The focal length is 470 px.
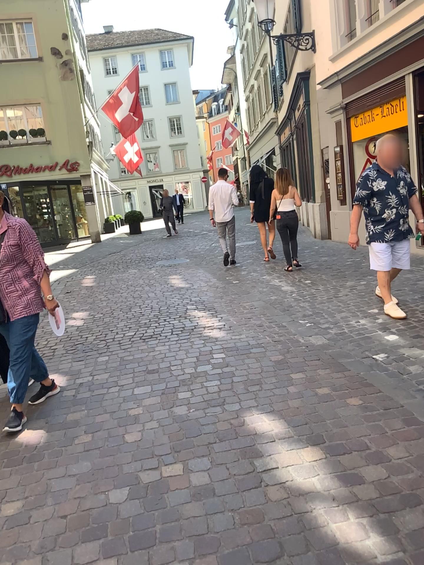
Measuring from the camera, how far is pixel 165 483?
2184mm

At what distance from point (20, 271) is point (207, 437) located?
155 centimetres

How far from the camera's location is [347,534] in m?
1.76

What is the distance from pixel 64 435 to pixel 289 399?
1.37m

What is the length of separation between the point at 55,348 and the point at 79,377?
1055mm

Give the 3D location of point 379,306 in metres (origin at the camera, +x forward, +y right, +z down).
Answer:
(4.87, 1.72, 0.27)

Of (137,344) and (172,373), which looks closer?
(172,373)

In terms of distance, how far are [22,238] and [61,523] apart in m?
1.73

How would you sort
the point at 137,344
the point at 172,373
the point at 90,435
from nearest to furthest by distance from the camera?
1. the point at 90,435
2. the point at 172,373
3. the point at 137,344

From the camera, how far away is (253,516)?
6.24 feet

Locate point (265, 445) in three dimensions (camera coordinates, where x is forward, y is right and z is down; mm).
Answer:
(2418, 267, 847)

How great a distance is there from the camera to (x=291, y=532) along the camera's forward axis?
1.80 meters

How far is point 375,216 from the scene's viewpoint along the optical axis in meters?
4.33

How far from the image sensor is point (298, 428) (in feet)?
8.41

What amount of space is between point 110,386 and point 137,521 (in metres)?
1.56

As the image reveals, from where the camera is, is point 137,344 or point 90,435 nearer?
point 90,435

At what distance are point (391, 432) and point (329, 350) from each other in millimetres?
1337

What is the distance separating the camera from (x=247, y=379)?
10.8 ft

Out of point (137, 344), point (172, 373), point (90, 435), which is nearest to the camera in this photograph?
point (90, 435)

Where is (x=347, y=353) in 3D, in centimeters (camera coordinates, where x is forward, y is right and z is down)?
(367, 104, 56)

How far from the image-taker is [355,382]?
10.2ft

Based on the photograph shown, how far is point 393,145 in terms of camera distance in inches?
169
